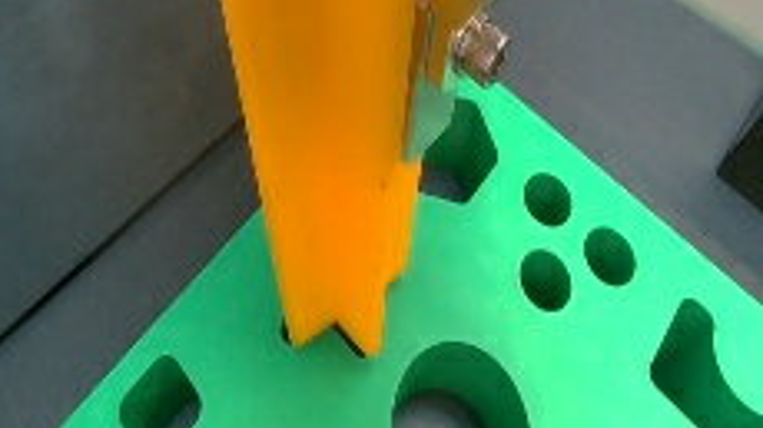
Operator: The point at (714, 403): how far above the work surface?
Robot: 3.6 centimetres
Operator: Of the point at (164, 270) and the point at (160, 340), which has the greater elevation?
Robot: The point at (160, 340)
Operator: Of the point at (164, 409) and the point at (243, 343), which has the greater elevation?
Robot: The point at (243, 343)
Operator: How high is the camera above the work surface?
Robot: 25.4 centimetres
